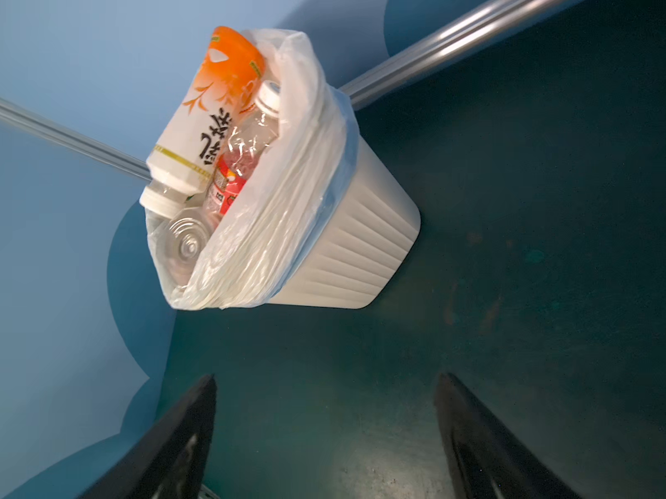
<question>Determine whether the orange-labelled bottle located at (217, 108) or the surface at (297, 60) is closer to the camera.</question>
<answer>surface at (297, 60)</answer>
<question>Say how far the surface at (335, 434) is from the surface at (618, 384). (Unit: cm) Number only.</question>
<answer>33.8</answer>
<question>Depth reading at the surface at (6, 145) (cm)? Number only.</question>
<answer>61.4</answer>
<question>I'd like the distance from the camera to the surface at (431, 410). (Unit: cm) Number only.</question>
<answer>37.1</answer>
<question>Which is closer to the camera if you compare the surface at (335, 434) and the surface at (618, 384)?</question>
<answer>surface at (618, 384)</answer>
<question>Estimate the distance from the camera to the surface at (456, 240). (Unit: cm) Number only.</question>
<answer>40.3</answer>
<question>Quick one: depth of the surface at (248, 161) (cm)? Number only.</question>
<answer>29.2</answer>
